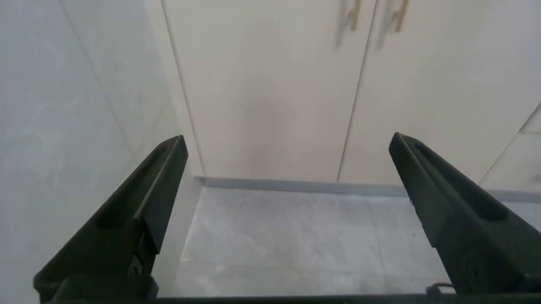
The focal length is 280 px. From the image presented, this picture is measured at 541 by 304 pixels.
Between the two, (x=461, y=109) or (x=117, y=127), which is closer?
(x=117, y=127)

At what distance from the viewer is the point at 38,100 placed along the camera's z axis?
31.5cm

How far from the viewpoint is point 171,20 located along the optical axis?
1.708 feet

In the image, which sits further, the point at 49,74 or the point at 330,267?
the point at 330,267

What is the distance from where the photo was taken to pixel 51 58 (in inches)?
13.02

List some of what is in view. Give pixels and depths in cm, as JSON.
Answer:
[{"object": "grey tiled floor", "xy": [287, 245], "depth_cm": 77.1}, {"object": "pale double cabinet doors", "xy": [270, 84], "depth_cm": 60.3}]

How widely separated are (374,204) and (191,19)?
724mm

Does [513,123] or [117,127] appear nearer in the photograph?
[117,127]

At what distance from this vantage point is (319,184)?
88.7 centimetres

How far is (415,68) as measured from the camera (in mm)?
565

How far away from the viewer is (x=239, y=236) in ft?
2.586

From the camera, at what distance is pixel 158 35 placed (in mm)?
538

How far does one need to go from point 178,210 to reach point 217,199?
171 mm

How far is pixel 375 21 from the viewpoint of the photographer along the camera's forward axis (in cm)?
50.9

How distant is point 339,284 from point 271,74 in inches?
21.09

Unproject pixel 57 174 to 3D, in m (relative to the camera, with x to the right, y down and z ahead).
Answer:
(-0.260, 0.024, 0.339)

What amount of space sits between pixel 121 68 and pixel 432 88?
612mm

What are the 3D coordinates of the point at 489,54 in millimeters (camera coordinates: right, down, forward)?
(440, -199, 539)
